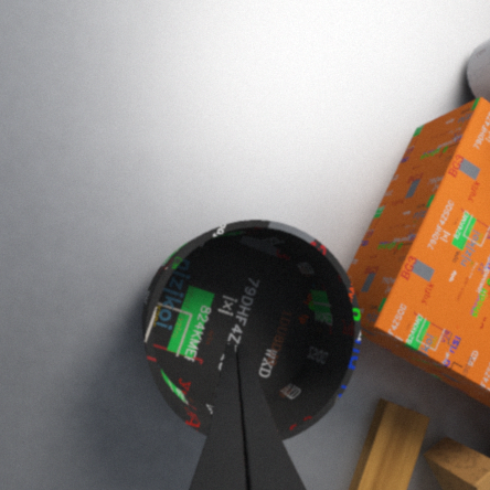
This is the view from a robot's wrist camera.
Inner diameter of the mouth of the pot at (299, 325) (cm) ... 10.0cm
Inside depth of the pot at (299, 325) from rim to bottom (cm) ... 4.5cm
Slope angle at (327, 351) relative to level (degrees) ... 89°
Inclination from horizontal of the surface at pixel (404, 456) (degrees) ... 0°
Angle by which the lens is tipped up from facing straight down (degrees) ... 16°
